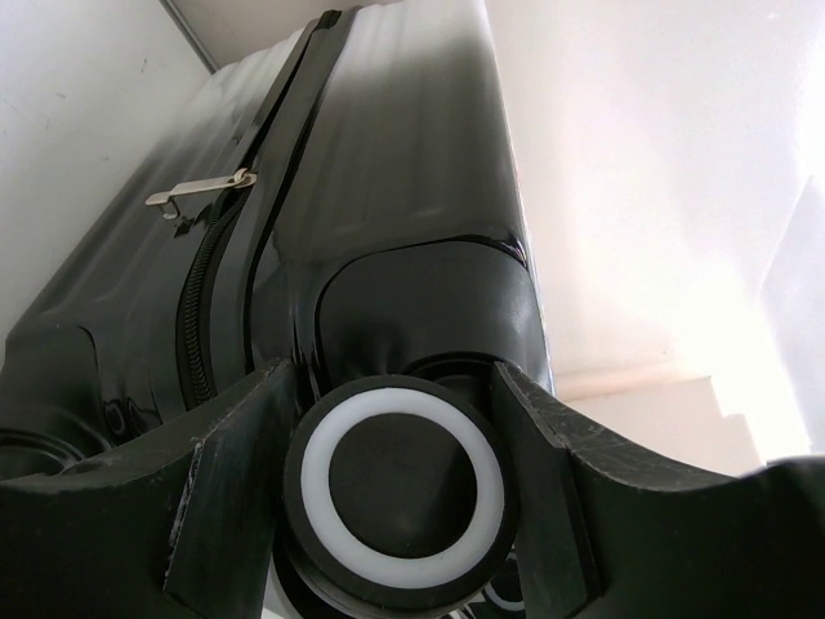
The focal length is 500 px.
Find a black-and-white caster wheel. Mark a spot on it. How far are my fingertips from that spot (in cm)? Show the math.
Where the fingertips would meet: pixel (399, 366), depth ~ 14.9 cm
Black-and-white caster wheel: pixel (402, 503), depth ~ 10.4 cm
Ahead = object depth - fingertip depth = 10.4 - 14.9 = -4.5 cm
Right of the fingertips ~ 0.2 cm
Down from the fingertips ~ 2.4 cm
Total distance = sqrt(ahead**2 + right**2 + down**2) = sqrt((-4.5)**2 + 0.2**2 + 2.4**2) = 5.1 cm
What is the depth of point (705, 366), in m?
0.966
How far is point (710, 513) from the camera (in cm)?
4.5
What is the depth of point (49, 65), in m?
0.280
